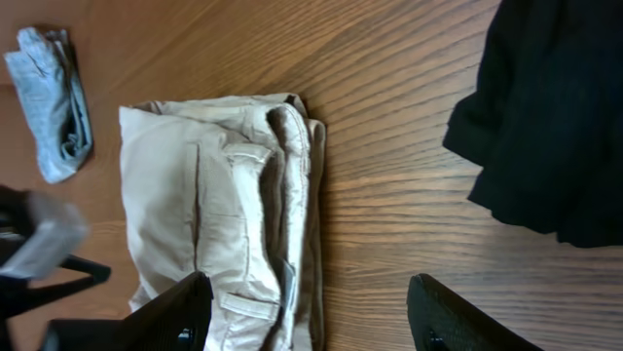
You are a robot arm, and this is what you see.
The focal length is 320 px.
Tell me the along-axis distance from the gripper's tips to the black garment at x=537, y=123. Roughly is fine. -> 9 cm forward.
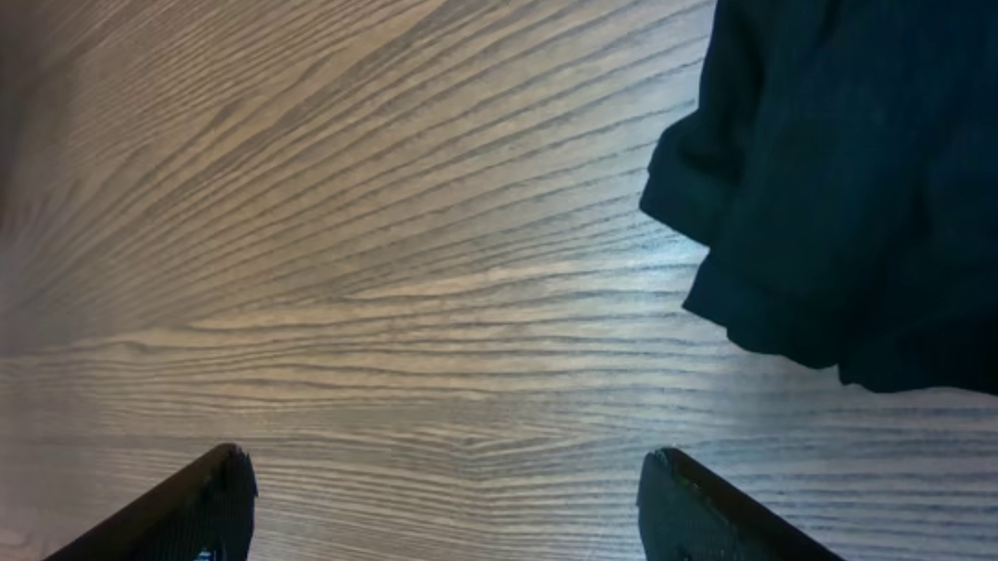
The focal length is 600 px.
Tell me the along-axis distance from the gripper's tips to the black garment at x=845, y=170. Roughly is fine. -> 9 cm forward.
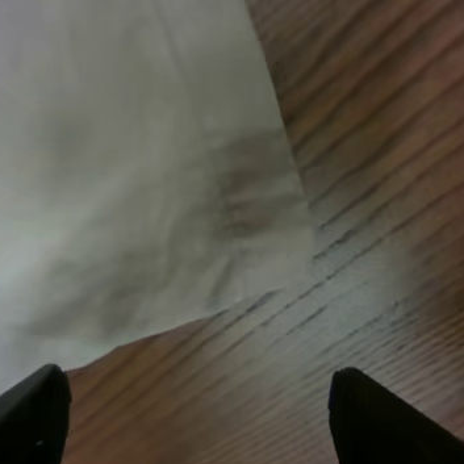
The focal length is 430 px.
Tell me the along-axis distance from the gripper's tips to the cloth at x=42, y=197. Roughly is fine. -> 8 cm forward.
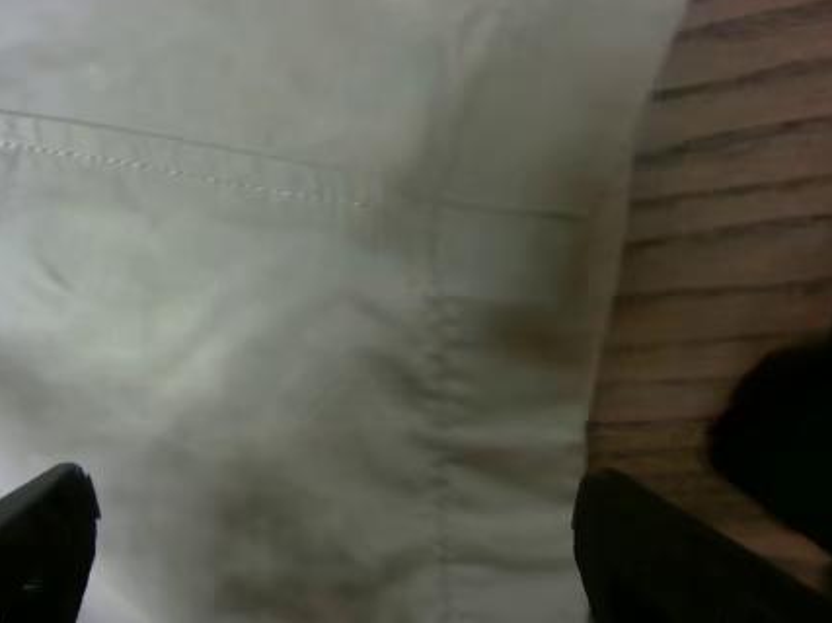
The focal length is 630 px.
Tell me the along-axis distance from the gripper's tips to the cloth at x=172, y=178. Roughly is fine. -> 7 cm forward.
